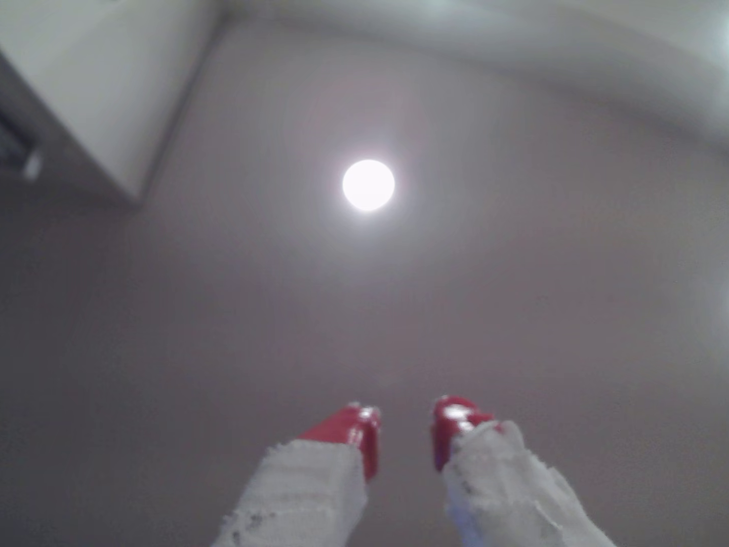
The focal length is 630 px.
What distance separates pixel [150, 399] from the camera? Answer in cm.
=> about 70.5 centimetres
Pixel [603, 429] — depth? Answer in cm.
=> about 72.0 centimetres
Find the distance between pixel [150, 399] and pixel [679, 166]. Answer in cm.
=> about 79.7 centimetres
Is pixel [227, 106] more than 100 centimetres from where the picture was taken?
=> no
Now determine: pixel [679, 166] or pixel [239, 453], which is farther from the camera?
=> pixel [679, 166]
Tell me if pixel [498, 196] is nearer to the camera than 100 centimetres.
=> yes
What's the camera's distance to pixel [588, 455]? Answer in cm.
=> about 71.1 centimetres
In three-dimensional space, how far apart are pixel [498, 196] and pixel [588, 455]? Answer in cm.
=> about 35.1 centimetres
